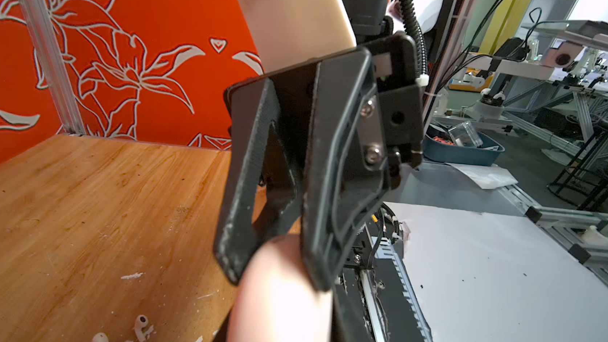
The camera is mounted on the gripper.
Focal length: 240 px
forward reach from fingertips to the earbud at <140, 322>:
12 centimeters
alignment offset from the tool axis to the earbud at <140, 322>:
18 centimeters to the left and 22 centimeters down
